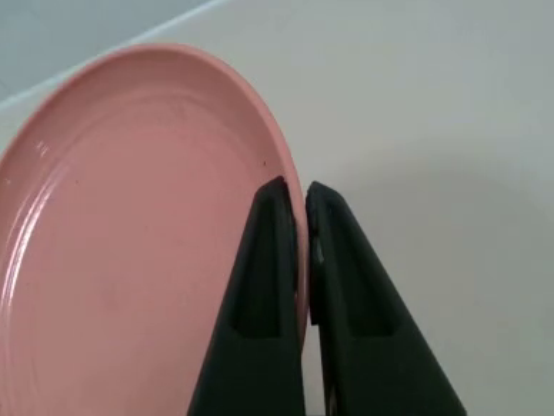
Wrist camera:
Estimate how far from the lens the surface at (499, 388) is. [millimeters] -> 191
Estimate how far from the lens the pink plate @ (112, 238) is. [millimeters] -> 169
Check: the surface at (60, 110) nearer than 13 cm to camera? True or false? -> False.
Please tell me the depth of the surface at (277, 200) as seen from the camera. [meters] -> 0.112
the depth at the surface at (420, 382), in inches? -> 2.7
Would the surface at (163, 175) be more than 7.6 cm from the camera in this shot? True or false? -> True.
